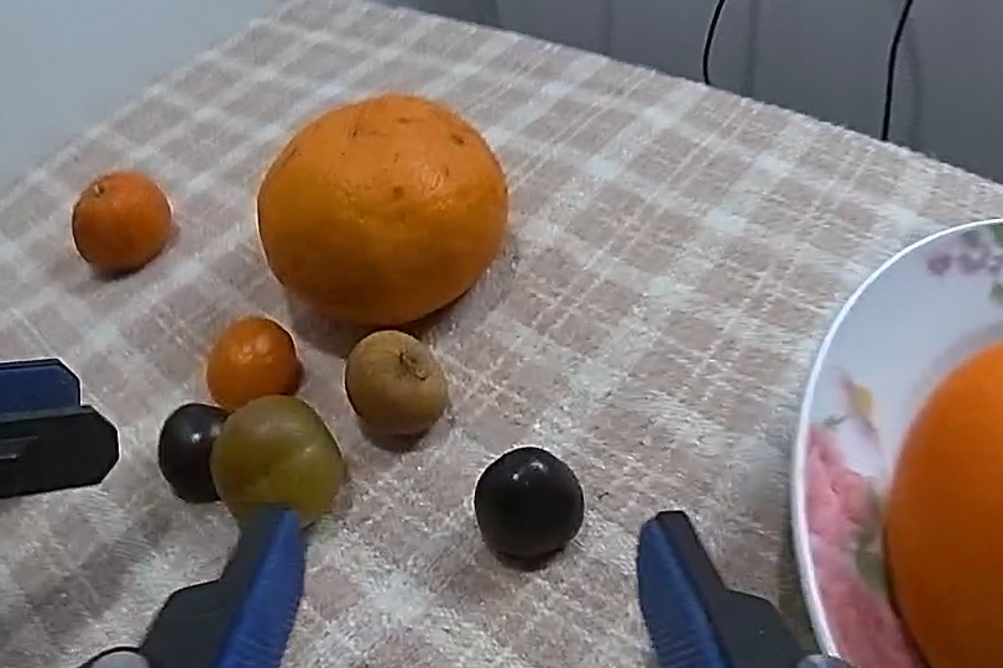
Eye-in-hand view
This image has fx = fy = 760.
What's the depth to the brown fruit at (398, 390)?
around 18.8 cm
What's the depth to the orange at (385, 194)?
around 19.6 cm
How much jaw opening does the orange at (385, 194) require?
around 6.7 cm
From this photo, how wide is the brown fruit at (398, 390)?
around 2.5 cm
